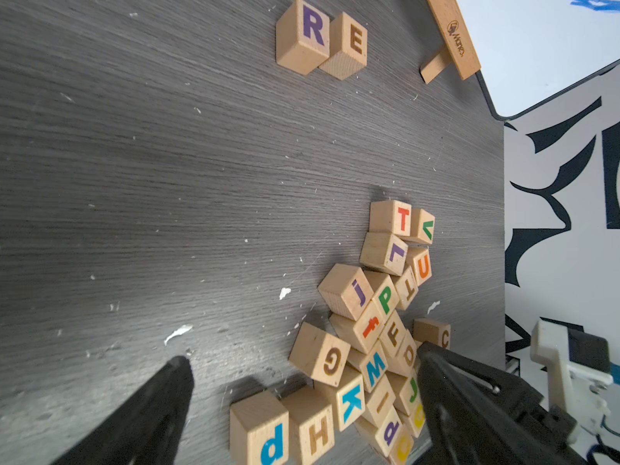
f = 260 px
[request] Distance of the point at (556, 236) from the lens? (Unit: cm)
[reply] 54.4
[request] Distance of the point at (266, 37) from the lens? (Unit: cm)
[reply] 19.0
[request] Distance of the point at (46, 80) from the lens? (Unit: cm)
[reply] 11.4
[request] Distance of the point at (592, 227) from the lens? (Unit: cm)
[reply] 50.6
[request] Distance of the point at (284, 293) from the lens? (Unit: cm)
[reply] 20.2
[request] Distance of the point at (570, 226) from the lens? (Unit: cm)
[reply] 52.8
